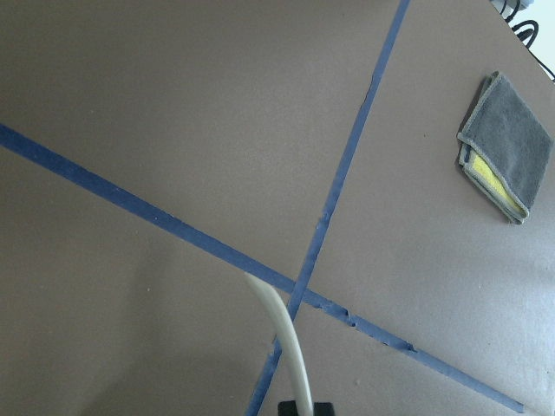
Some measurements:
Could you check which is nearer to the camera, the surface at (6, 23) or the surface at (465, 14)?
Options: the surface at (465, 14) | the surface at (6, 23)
the surface at (6, 23)
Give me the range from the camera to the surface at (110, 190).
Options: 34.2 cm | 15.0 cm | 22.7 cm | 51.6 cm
22.7 cm
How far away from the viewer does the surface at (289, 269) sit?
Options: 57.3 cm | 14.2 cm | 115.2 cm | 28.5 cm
28.5 cm
